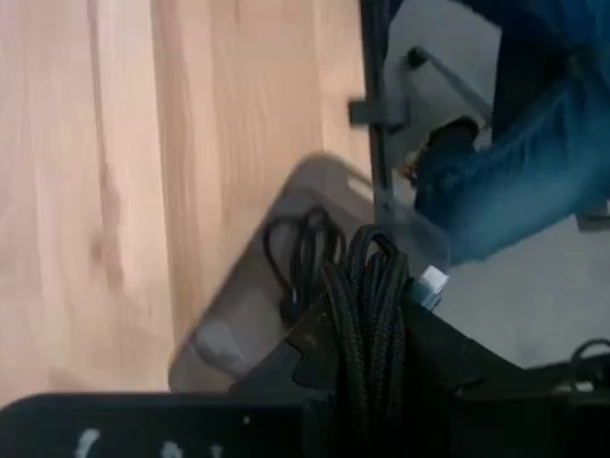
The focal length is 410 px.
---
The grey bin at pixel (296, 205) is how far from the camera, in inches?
14.7
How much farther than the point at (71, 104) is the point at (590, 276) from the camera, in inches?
44.4
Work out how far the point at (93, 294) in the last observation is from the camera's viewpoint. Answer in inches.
13.3
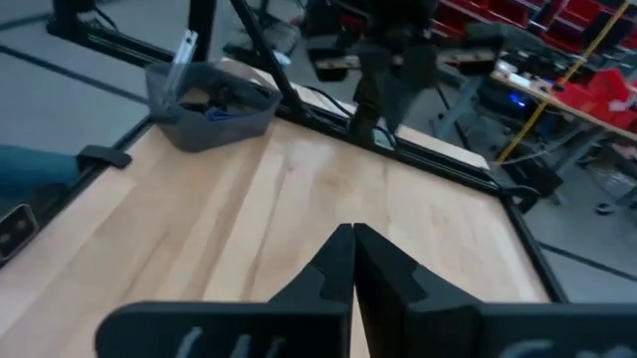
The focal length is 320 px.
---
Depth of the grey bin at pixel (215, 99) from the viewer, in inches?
22.0
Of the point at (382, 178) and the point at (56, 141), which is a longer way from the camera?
point at (56, 141)
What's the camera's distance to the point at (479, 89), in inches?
114.4
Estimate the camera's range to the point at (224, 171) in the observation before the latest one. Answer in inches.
14.3
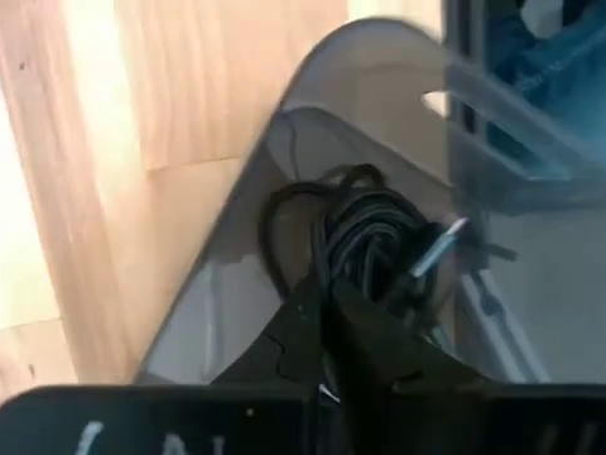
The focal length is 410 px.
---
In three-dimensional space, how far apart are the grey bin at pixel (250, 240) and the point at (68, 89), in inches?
3.8
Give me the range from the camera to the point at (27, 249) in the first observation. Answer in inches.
12.9
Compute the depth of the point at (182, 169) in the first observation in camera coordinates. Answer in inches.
14.0
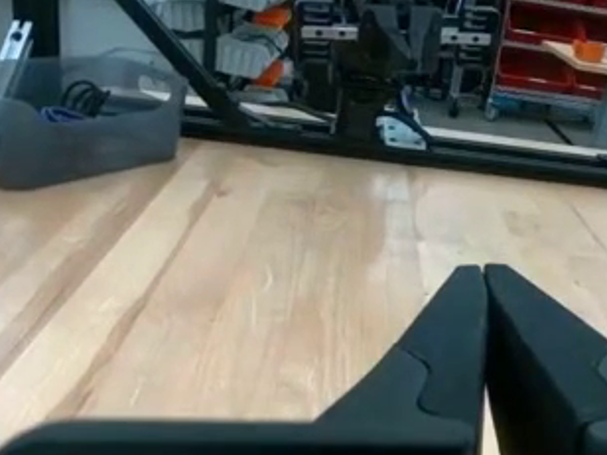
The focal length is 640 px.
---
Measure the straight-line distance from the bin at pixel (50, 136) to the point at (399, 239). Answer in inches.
12.1
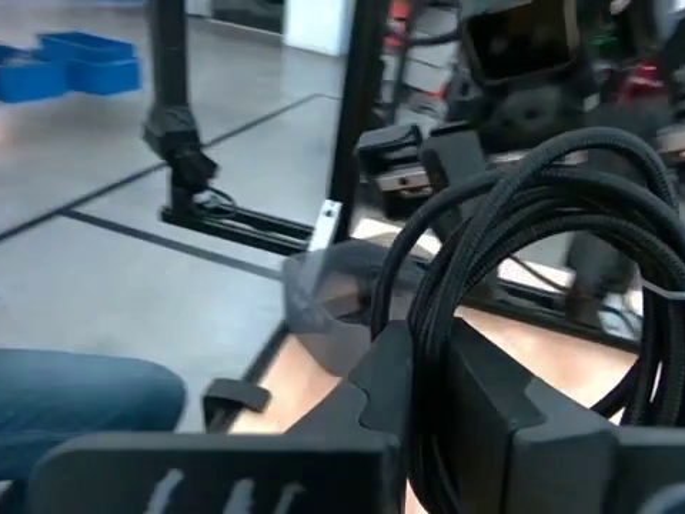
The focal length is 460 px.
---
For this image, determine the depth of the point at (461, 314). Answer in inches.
24.4
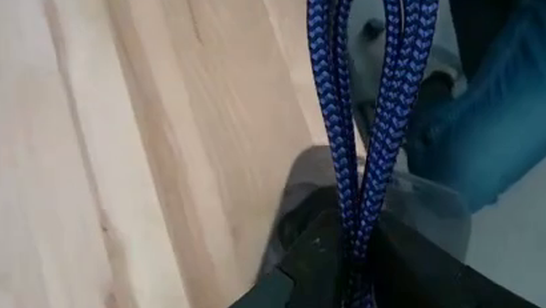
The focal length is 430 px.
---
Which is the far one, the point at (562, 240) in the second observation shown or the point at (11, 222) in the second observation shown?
point at (562, 240) in the second observation shown
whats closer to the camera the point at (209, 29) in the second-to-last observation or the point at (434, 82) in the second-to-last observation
point at (434, 82) in the second-to-last observation
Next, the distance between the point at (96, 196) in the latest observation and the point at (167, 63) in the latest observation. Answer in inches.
5.1
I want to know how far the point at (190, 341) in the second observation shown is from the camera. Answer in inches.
1.4
